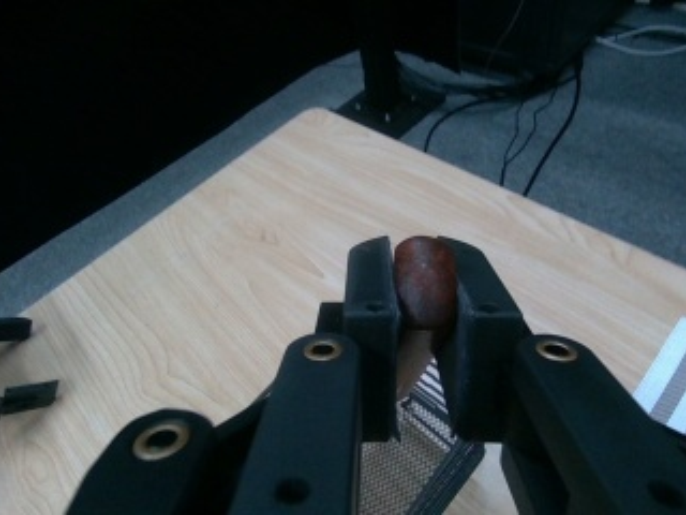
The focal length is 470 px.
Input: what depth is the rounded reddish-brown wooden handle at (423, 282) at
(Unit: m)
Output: around 0.09 m
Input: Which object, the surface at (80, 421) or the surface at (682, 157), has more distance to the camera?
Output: the surface at (682, 157)
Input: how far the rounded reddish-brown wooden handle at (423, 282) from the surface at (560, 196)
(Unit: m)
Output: around 1.32 m
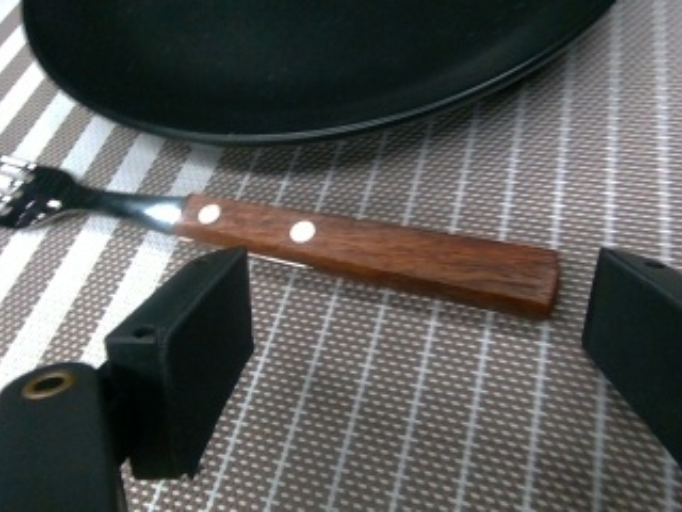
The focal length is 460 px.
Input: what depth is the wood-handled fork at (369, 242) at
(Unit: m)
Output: around 0.11 m
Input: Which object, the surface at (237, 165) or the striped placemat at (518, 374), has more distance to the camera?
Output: the surface at (237, 165)
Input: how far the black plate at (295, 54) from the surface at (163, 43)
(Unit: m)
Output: around 0.05 m
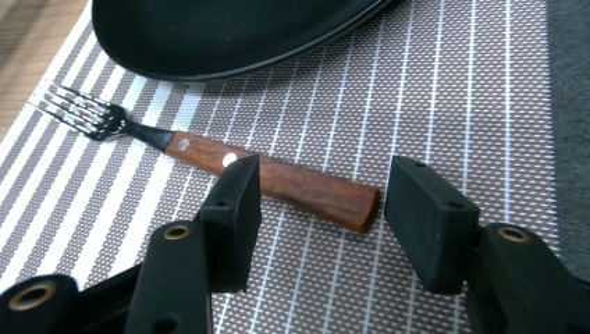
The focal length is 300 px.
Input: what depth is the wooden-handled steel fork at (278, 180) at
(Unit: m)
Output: around 0.11 m
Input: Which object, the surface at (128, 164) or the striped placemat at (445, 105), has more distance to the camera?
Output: the surface at (128, 164)
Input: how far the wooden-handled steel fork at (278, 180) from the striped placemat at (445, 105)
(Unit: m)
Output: around 0.07 m
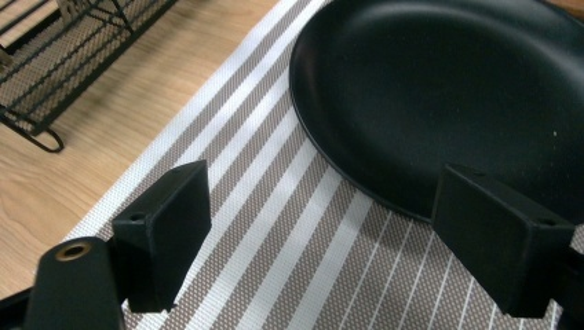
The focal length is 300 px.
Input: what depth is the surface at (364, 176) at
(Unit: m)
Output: around 0.16 m
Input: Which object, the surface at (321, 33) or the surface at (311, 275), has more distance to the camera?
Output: the surface at (321, 33)
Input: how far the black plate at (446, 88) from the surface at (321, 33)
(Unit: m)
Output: around 0.10 m
